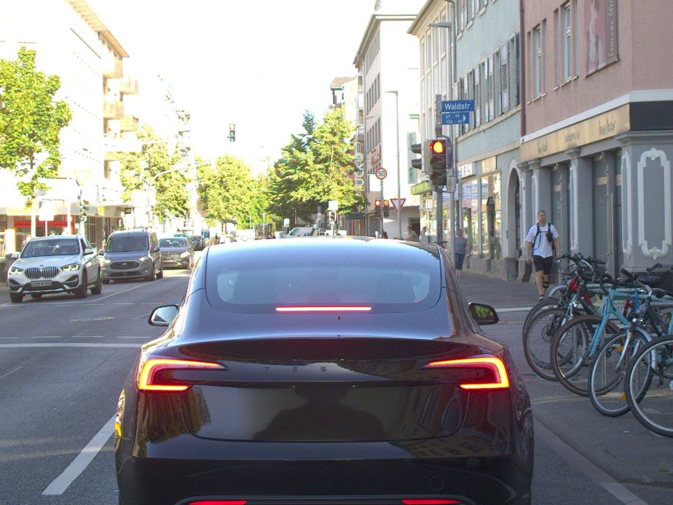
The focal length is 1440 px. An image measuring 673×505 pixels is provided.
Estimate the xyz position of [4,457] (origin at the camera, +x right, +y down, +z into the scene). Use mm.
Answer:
(-2217, 1358, 9606)

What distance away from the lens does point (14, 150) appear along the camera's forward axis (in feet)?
144

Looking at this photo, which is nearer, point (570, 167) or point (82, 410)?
point (82, 410)

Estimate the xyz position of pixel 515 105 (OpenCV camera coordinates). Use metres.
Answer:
(5.35, -4.36, 43.23)

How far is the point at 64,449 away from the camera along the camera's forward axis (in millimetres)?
10000

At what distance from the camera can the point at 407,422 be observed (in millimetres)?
5696

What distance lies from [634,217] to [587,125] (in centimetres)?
333

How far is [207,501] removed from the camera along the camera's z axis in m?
5.76

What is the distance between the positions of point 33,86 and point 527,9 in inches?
604

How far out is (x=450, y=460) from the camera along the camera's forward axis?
572 centimetres

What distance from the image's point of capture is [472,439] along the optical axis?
577cm

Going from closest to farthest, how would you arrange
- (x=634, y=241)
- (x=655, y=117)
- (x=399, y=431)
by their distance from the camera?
(x=399, y=431), (x=655, y=117), (x=634, y=241)

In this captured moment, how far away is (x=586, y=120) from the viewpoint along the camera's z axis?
3235 cm

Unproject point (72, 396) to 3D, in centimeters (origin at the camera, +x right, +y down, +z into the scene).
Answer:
(-241, 131, 1316)

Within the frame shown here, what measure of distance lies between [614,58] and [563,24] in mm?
6054

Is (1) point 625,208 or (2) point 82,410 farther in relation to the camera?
(1) point 625,208

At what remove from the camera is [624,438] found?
10.3 metres

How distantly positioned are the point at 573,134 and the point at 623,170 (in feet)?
13.6

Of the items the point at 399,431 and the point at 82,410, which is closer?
the point at 399,431

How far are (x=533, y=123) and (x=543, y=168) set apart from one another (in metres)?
1.93

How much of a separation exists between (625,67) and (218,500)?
80.6 feet

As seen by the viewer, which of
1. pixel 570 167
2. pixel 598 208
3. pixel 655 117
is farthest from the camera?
pixel 570 167

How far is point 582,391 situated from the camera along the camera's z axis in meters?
12.4
